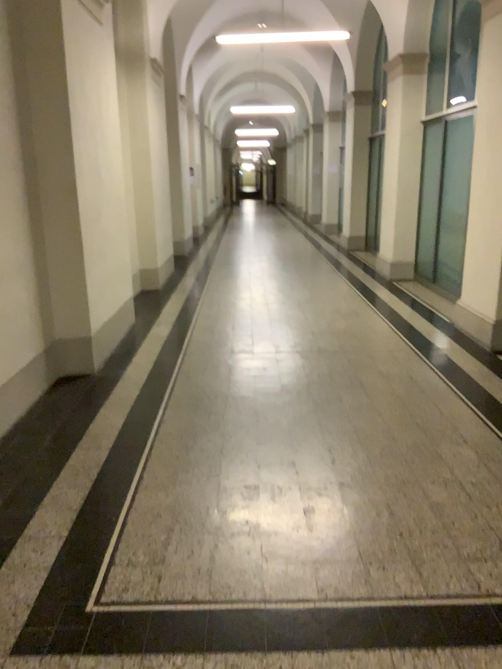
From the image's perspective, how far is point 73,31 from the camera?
406 cm

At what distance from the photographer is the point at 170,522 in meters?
2.51

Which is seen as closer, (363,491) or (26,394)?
(363,491)

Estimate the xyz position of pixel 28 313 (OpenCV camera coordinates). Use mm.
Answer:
(-1465, -90, 3705)

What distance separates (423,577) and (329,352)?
2.77 meters

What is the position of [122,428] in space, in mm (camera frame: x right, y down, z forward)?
(-787, 628, 3463)

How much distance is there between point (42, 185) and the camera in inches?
154

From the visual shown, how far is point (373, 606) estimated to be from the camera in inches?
78.7

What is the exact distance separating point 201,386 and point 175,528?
1.72m

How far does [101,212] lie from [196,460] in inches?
101

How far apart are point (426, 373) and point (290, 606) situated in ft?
8.78

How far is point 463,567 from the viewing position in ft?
7.21

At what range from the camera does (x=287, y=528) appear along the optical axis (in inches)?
97.2

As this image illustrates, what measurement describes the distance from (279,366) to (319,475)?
1699 mm

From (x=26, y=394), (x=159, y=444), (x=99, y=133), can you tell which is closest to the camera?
(x=159, y=444)

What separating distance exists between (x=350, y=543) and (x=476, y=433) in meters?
1.37

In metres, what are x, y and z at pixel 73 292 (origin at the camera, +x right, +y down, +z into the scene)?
(-1.35, -0.26, 4.28)

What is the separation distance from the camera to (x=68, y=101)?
158 inches

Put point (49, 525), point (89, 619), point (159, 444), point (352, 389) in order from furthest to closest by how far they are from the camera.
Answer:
1. point (352, 389)
2. point (159, 444)
3. point (49, 525)
4. point (89, 619)

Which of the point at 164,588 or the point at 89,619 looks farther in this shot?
the point at 164,588

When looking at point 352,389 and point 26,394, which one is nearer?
point 26,394

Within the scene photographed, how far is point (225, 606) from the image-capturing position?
2.01 meters

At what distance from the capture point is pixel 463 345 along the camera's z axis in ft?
16.0
